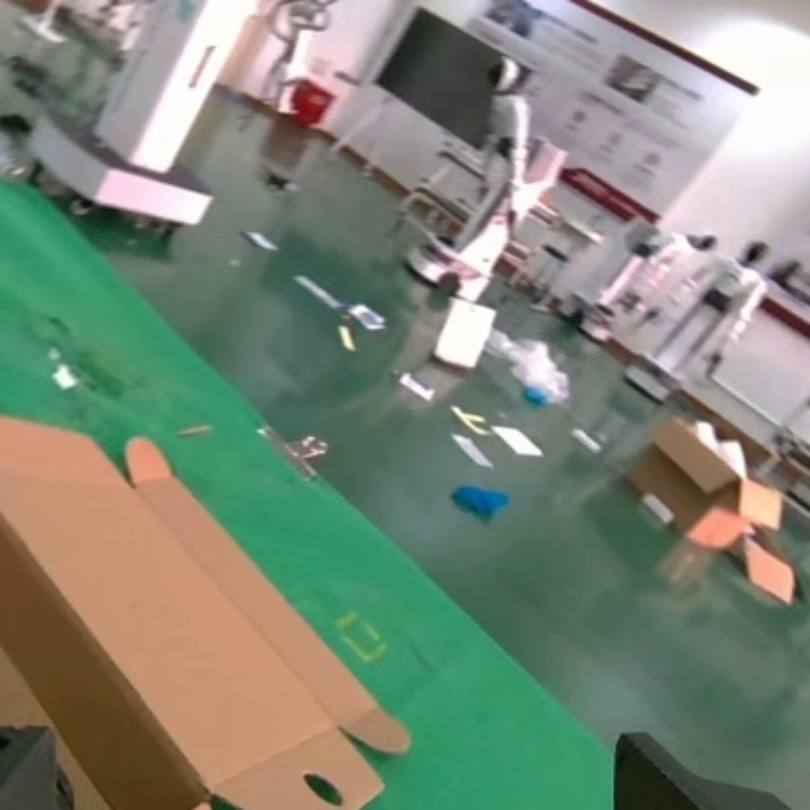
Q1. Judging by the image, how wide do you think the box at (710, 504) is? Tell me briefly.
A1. Around 0.41 meters across.

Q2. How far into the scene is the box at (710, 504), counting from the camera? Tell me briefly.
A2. Roughly 3.74 meters from the viewpoint.

